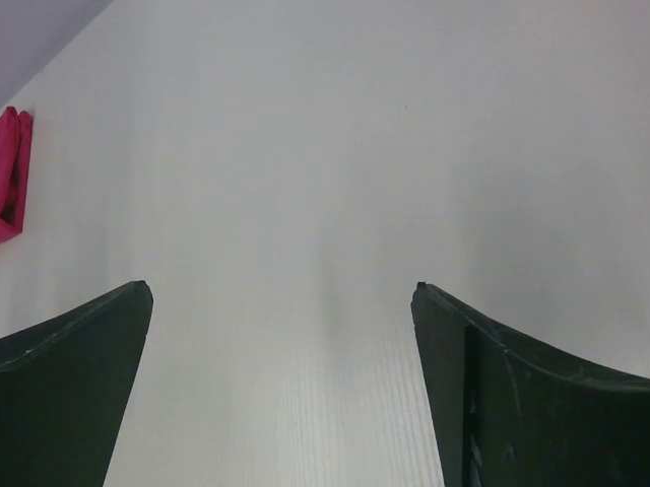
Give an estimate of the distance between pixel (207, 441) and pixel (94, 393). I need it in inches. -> 10.4 in
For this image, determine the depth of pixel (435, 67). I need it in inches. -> 11.4 in
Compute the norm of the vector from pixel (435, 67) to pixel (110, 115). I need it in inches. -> 16.1 in
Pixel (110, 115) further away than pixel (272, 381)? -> Yes
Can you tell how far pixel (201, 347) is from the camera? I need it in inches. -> 14.1 in
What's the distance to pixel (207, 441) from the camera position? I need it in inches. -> 13.3 in
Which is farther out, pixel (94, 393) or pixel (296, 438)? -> Pixel (296, 438)
